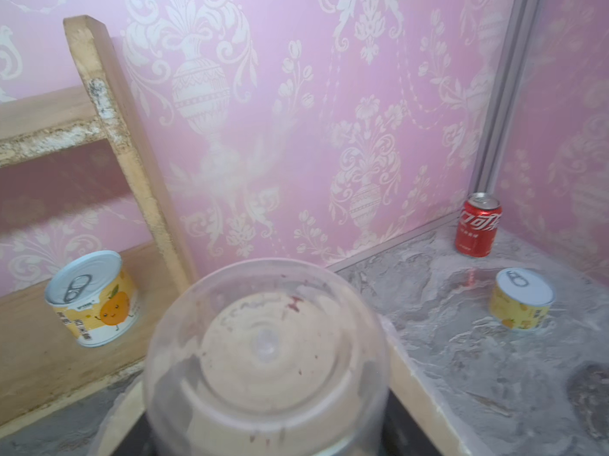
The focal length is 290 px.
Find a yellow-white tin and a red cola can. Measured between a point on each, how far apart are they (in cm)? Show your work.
Yellow-white tin: at (522, 292), depth ~ 45.6 cm
Red cola can: at (482, 210), depth ~ 54.8 cm
Gap in the image plane ~ 12.2 cm
Depth gap = 54.8 - 45.6 = 9.2 cm
Straight-line distance = sqrt(gap in the image plane**2 + depth gap**2) = sqrt(12.2**2 + 9.2**2) = 15.3 cm
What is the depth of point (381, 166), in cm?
60.1
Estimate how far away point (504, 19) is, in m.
0.549
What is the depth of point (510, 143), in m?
0.647
